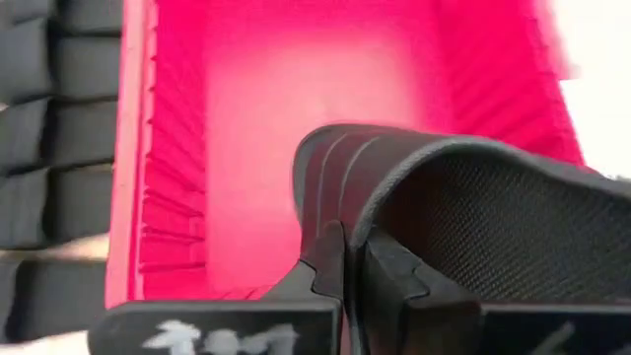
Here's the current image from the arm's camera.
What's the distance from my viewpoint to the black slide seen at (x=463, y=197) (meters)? 0.134 meters
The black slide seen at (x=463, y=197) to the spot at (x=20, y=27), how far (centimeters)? 61.6 centimeters
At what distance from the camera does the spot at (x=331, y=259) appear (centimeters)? 7.4 centimeters
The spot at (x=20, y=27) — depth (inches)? 17.6 inches
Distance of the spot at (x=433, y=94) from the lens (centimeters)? 51.1 centimeters
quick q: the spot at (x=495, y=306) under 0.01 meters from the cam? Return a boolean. False
